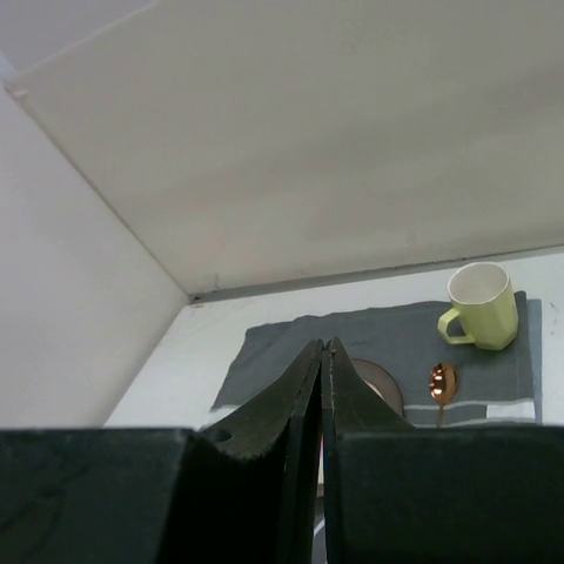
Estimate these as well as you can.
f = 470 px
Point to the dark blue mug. This photo doesn't show any dark blue mug.
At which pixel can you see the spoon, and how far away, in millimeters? [441, 382], 636 millimeters
